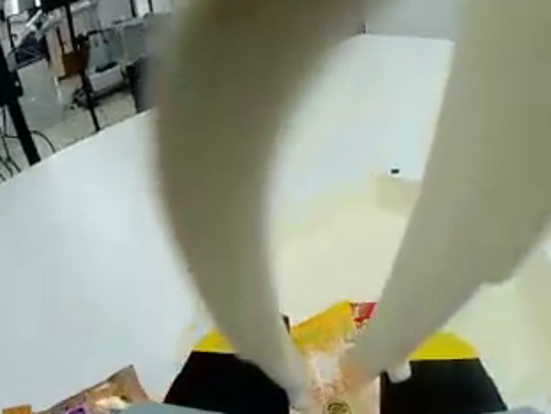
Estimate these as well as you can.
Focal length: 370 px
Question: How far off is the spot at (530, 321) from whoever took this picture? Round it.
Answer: Approx. 0.16 meters

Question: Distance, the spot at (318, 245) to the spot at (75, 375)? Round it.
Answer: Approx. 0.19 meters

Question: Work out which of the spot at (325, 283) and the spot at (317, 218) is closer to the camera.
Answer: The spot at (325, 283)

